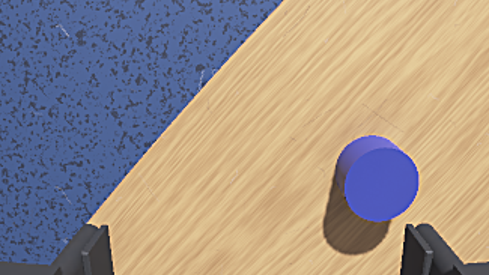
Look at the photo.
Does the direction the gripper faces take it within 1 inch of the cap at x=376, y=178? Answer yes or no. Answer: No
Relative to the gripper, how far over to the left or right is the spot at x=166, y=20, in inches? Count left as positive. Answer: 1.5
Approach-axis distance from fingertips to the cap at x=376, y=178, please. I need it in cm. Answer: 5.2
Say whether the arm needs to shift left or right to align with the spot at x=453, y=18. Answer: right
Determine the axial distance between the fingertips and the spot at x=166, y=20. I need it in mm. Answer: 69
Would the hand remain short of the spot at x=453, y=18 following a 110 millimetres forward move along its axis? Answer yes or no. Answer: No
